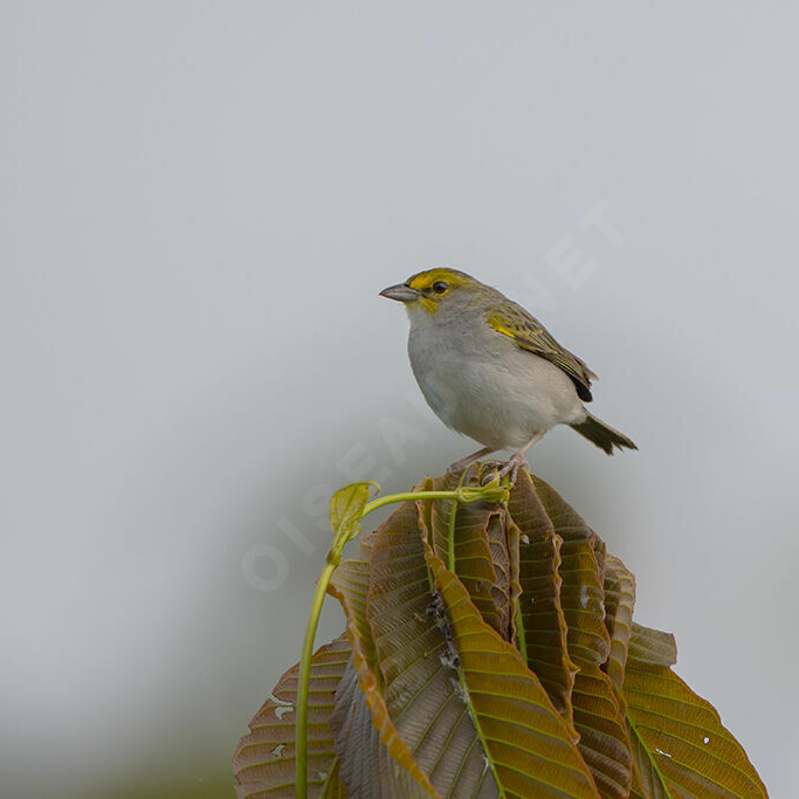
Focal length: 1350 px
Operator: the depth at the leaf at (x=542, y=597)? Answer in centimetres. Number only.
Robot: 51.2
